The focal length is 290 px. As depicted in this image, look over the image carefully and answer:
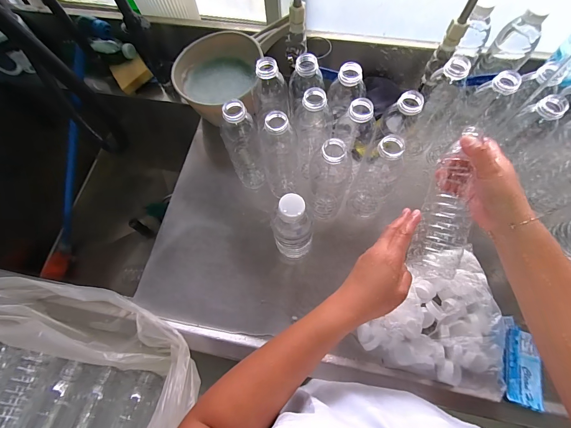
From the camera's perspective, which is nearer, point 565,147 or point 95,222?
point 565,147

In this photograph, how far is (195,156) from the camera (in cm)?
60.1

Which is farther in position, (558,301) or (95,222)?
(95,222)

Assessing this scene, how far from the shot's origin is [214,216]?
568 millimetres

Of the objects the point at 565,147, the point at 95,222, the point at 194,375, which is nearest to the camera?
the point at 194,375

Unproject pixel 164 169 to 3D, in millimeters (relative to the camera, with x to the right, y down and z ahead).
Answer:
(-443, -162, 1079)

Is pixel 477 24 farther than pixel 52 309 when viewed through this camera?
No

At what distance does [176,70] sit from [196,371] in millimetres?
541

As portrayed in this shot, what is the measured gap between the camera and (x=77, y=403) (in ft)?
1.544

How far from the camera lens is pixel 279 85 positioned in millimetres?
460

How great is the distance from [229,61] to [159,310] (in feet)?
1.695

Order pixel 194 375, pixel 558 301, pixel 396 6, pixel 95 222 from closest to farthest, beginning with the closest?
pixel 558 301 → pixel 194 375 → pixel 396 6 → pixel 95 222

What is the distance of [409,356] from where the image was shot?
44.1 centimetres

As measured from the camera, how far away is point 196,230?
22.01 inches

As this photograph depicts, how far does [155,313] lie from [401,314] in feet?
1.313

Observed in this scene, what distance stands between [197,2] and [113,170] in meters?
0.640

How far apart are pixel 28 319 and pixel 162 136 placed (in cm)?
67.0

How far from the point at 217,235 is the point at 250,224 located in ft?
0.216

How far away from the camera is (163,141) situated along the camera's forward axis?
3.320 feet

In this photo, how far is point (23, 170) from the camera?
814 millimetres

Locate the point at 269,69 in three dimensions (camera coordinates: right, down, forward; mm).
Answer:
(-24, -212, 431)

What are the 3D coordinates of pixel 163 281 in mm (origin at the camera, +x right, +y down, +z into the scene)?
(-219, 121, 527)

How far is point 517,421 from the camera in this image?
0.416m
